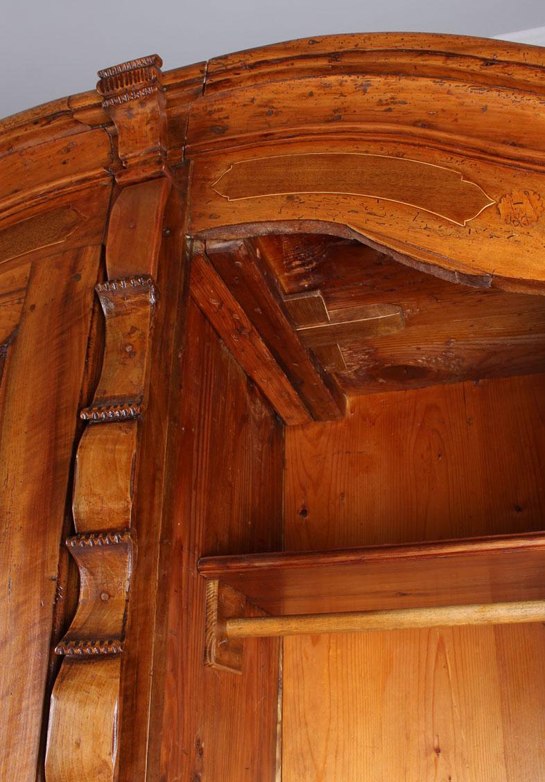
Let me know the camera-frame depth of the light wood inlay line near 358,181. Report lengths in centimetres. 142.8
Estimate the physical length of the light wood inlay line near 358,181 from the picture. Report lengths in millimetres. 341
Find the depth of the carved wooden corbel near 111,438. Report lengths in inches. 53.0
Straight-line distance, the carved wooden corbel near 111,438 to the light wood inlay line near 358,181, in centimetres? 44.5
